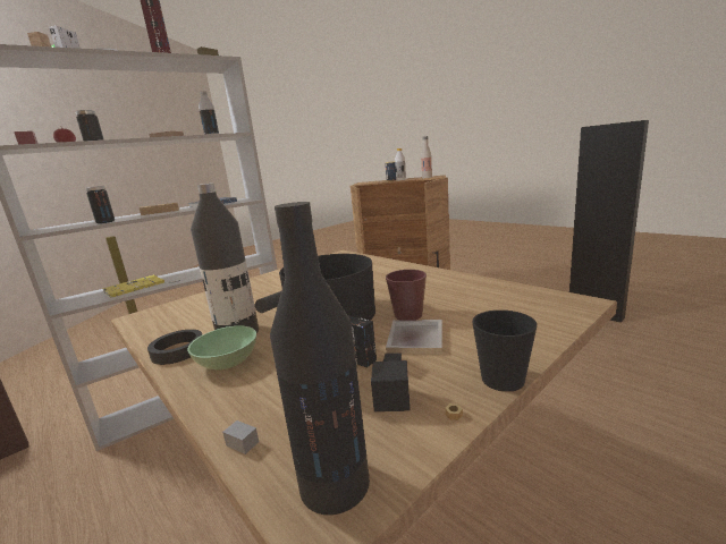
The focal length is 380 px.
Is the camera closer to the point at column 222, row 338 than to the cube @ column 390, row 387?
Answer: no
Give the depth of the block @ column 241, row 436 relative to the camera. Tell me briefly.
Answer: 45.9 cm.
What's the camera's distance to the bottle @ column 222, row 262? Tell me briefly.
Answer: Roughly 70.9 cm.
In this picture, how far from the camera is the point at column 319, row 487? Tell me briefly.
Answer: Looks like 36.1 cm.
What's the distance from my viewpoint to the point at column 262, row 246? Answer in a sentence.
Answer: It's roughly 191.5 cm from the lens.
